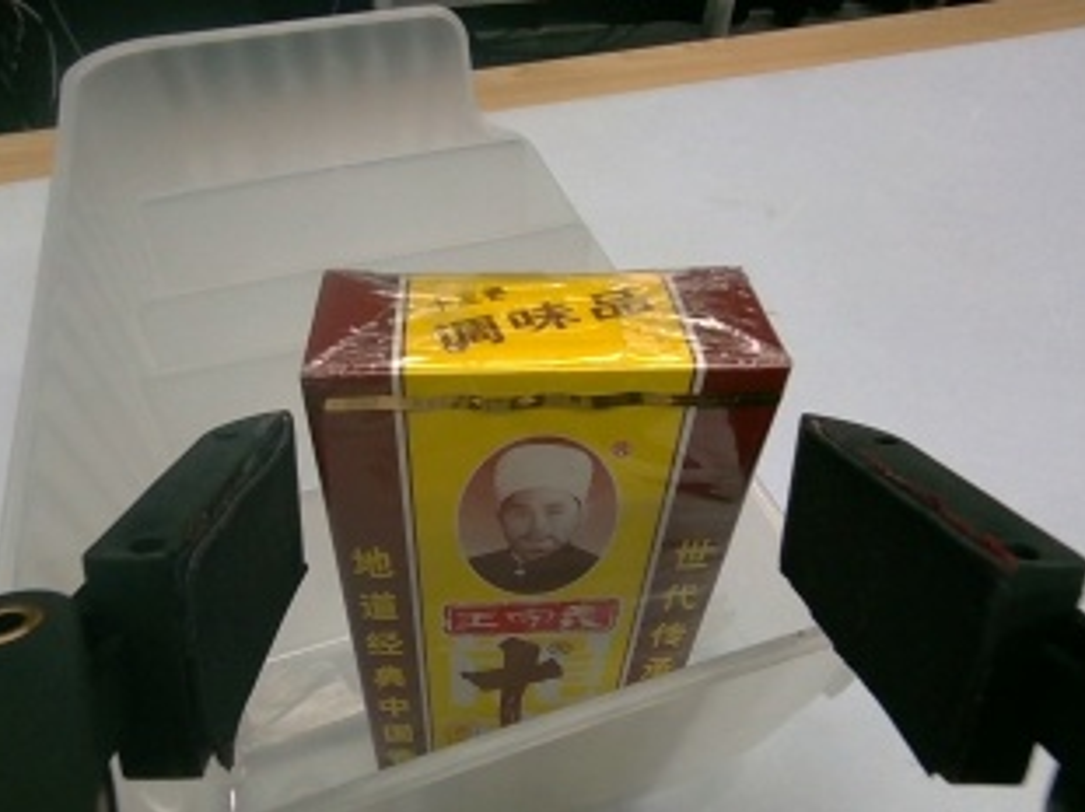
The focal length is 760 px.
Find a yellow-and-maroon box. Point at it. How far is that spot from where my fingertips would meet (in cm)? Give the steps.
Where the fingertips would meet: pixel (537, 470), depth ~ 11.4 cm
Yellow-and-maroon box: pixel (540, 407), depth ~ 9.5 cm
Forward = object depth - fingertip depth = 9.5 - 11.4 = -1.9 cm
Right of the fingertips ~ -0.1 cm
Down from the fingertips ~ -0.9 cm
Distance = sqrt(forward**2 + right**2 + down**2) = sqrt((-1.9)**2 + (-0.1)**2 + (-0.9)**2) = 2.1 cm
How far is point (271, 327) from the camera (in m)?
0.21
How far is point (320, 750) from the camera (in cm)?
18.1
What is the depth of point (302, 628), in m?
0.20
